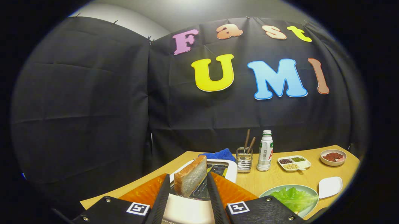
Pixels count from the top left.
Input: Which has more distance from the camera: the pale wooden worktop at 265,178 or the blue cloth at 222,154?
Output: The blue cloth
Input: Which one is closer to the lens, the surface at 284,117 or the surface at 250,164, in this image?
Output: The surface at 250,164
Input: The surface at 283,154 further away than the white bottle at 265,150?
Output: Yes
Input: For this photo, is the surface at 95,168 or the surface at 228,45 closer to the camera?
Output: The surface at 95,168
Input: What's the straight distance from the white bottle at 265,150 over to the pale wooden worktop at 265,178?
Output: 13 centimeters
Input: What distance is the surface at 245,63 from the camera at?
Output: 71 centimeters
